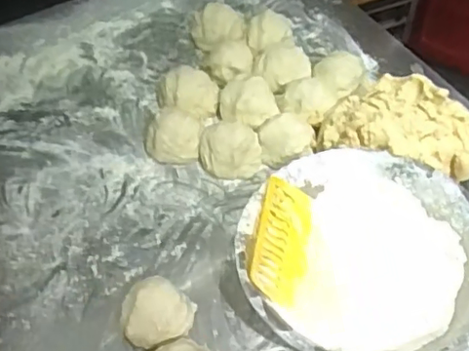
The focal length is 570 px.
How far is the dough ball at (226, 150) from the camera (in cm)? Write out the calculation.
Opposite edges: (198, 150), (261, 150)
Physical span ≈ 8.8 cm
Span in the image = 261 − 198 = 63 px
Depth = focal length × physical span ÷ span in the image = 570 × 8.8 ÷ 63 = 79.6 cm
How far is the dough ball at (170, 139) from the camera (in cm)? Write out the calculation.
Opposite edges: (145, 135), (200, 135)
Physical span ≈ 7.8 cm
Span in the image = 200 − 145 = 55 px
Depth = focal length × physical span ÷ span in the image = 570 × 7.8 ÷ 55 = 80.8 cm
